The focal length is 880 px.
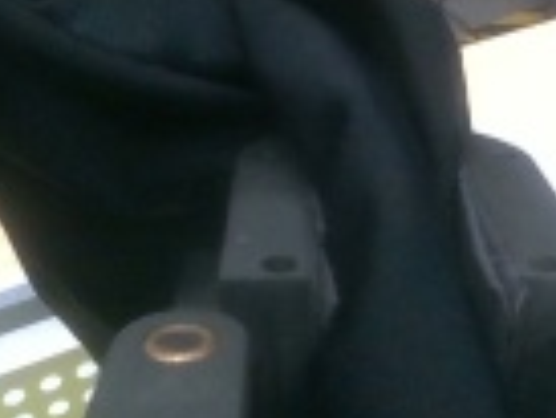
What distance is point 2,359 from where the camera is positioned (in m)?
0.347

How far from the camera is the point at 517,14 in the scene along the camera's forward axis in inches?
72.06

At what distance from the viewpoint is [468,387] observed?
0.082m

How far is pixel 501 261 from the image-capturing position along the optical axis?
8.3 cm

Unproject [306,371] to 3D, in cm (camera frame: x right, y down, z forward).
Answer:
(0.3, 1.5, 8.2)

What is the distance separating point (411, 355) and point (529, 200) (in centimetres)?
2.2

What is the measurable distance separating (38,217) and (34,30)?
0.128 ft

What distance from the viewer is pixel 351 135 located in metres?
0.101

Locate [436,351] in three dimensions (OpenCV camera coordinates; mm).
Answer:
(15, 13, 84)

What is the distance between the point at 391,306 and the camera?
0.288 feet

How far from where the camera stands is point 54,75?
117mm

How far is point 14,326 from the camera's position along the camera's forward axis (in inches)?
13.40

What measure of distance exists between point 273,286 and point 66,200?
0.207 feet

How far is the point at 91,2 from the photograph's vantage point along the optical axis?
120mm

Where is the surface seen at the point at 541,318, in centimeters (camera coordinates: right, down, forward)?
(2.4, 1.0, 7.9)
